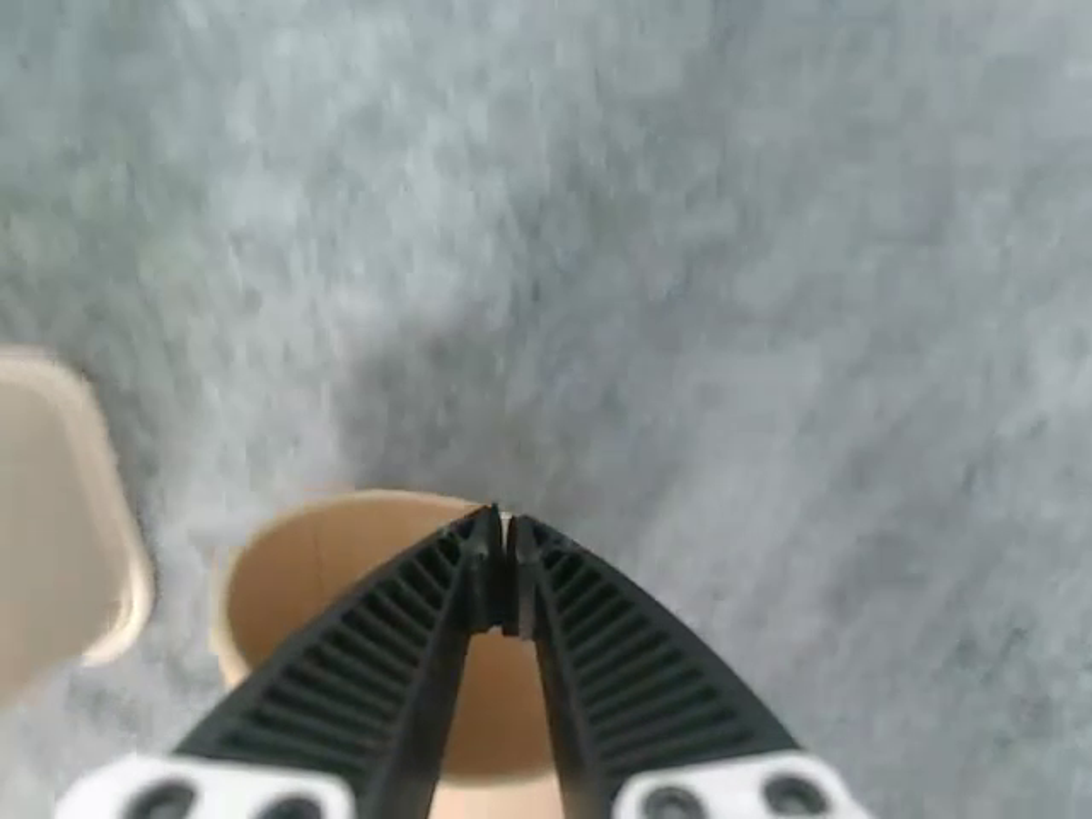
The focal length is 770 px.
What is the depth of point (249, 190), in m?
0.16
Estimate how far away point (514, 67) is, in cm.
15.5
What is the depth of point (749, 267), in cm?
15.5
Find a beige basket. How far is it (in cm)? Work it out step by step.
Pixel: (74, 562)
Edges: (75, 376), (75, 656)
Apparent span = 656 − 376 = 280 px
True span ≈ 6.0 cm
Depth = focal length × true span / apparent span = 770 × 6.0 / 280 = 16.5 cm
